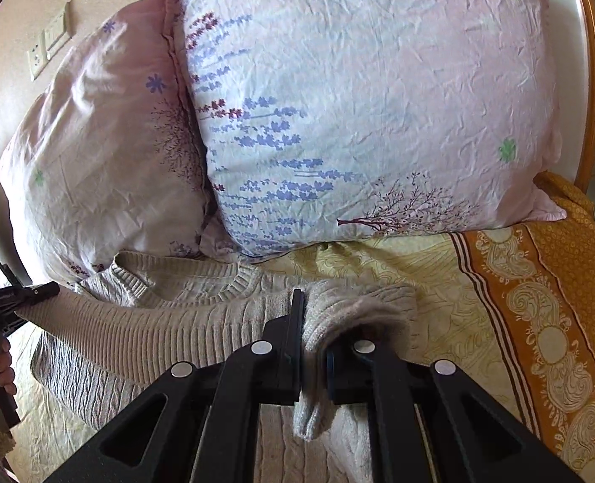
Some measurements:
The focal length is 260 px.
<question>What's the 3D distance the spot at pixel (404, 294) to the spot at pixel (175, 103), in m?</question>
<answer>0.300 m</answer>
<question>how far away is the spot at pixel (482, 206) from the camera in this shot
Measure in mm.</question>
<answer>198 mm</answer>
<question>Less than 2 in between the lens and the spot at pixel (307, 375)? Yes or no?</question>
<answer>no</answer>
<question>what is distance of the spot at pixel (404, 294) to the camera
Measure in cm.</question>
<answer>18.9 cm</answer>
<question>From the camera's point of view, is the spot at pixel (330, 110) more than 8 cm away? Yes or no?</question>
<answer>yes</answer>
